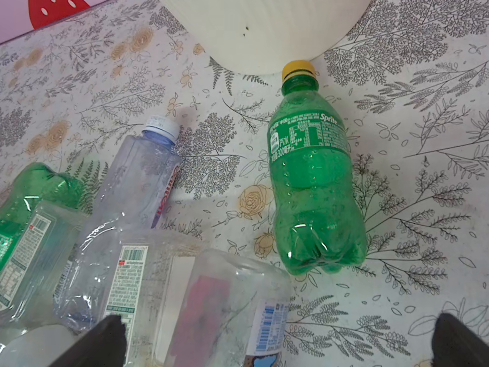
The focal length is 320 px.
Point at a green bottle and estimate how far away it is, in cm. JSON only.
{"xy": [320, 226], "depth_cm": 19.5}
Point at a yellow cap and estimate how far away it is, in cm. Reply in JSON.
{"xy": [298, 68], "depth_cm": 26.9}
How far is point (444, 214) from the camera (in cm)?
22.3
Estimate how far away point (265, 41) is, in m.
0.29
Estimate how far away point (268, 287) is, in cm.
20.0
